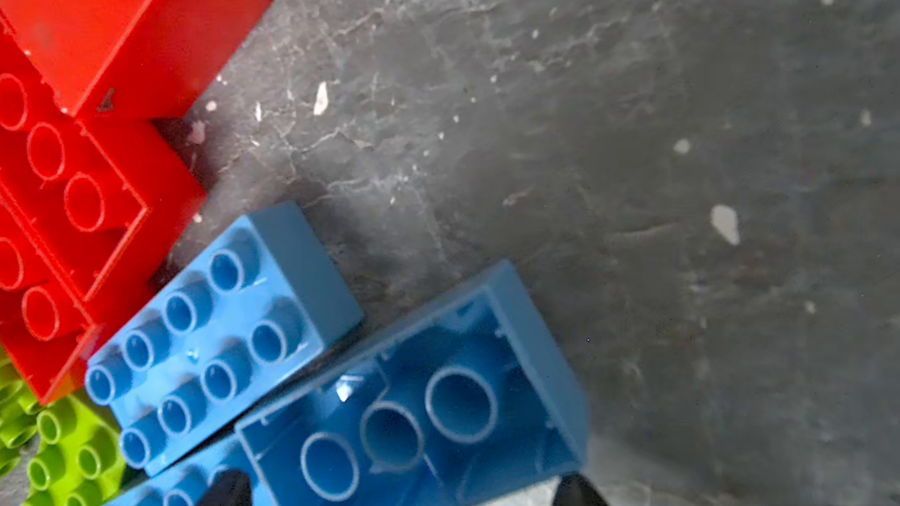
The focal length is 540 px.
1. If the studded blue brick located at (216, 331) is going to bump into the upturned blue brick located at (417, 423) by moving sideways, it has to move which way in the picture, right or left?
right
2. Reading the scene right to left like a line of text, which comes first, the studded blue brick located at (216, 331) or the upturned blue brick located at (417, 423)?
the upturned blue brick
